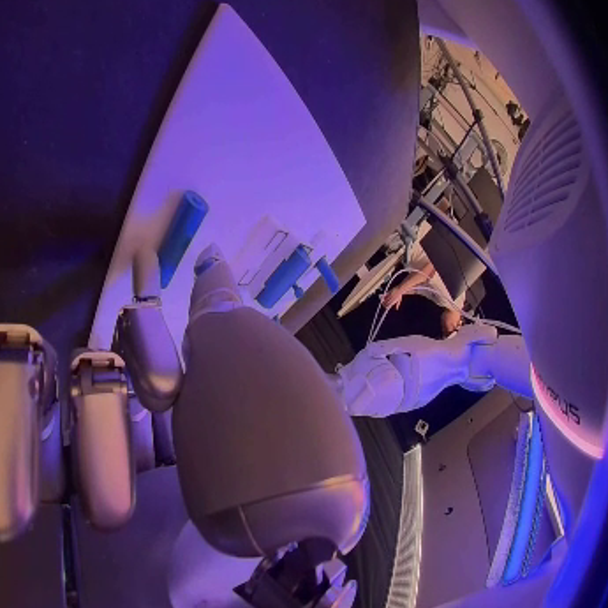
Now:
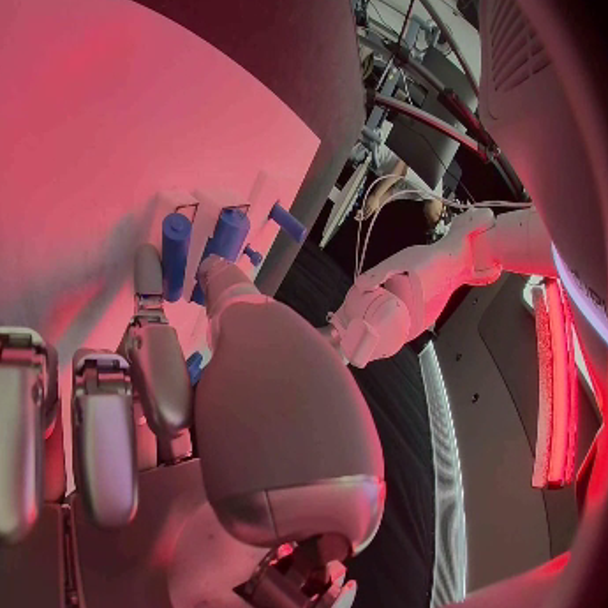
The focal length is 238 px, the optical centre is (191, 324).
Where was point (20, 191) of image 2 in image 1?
[218, 172]
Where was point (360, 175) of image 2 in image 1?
[390, 263]
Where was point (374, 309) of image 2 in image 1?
[376, 372]
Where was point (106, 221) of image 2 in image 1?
[240, 216]
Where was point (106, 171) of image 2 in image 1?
[254, 188]
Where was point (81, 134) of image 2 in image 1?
[255, 161]
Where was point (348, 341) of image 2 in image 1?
[349, 390]
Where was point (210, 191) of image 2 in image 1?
[292, 228]
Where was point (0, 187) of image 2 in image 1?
[212, 163]
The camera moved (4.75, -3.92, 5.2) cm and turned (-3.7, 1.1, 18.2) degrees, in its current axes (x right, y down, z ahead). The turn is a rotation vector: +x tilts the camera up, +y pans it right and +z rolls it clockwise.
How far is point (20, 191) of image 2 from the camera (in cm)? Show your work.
In image 1: (218, 172)
Lens distortion: too large to triangulate
Depth by eye ~ 6.4 cm
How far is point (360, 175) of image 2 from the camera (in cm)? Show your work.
In image 1: (390, 263)
Lens distortion: too large to triangulate
Depth by eye ~ 116.7 cm
